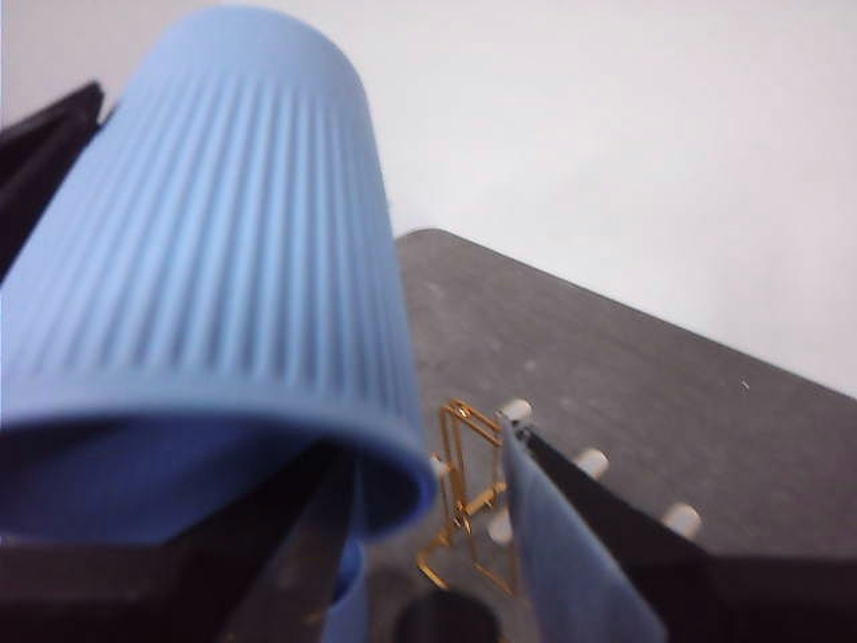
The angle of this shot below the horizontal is 36°.
